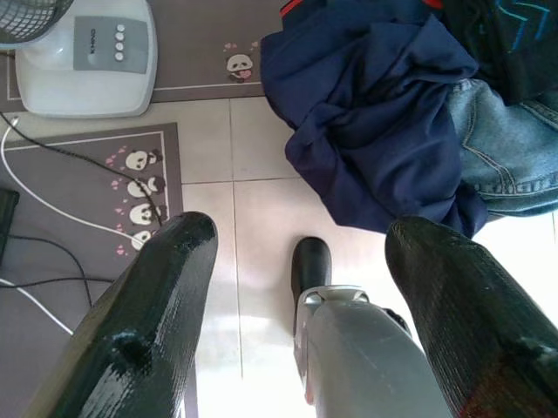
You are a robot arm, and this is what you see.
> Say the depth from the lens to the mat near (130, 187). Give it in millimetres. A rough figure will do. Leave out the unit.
673
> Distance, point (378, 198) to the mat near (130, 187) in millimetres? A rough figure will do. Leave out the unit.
511
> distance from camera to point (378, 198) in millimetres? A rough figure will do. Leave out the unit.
342
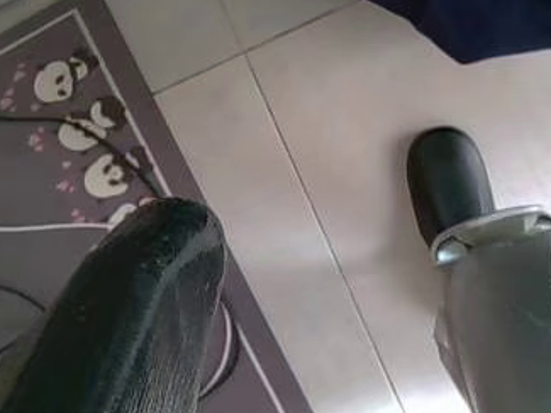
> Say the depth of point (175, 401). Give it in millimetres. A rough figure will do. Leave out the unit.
80
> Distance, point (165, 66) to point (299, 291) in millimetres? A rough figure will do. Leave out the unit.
256
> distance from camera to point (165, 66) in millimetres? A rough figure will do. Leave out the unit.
676
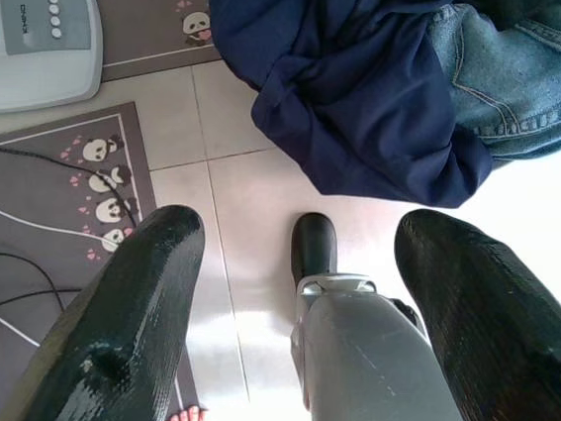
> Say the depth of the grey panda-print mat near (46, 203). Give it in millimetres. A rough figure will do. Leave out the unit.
666
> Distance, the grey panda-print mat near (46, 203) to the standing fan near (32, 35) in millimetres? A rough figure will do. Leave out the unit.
267
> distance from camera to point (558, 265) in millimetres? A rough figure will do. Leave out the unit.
637
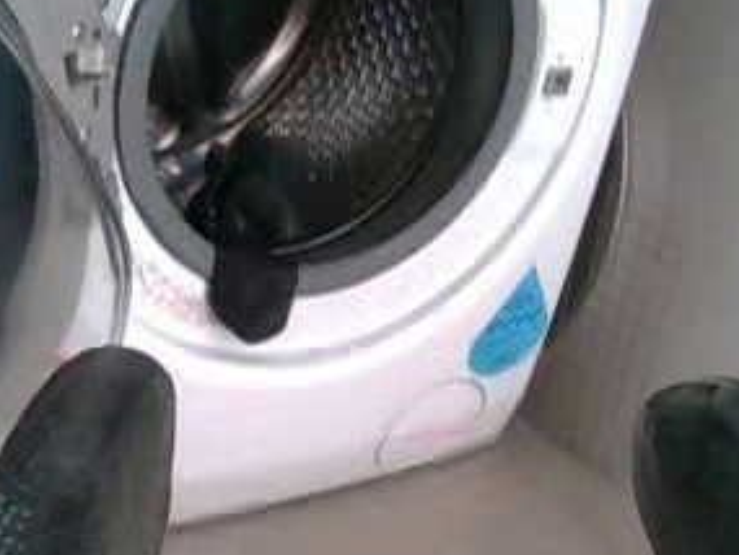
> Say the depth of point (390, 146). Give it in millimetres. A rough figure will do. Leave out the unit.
908
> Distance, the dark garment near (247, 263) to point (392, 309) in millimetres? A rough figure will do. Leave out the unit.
155
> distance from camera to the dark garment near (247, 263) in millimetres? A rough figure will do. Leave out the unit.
824
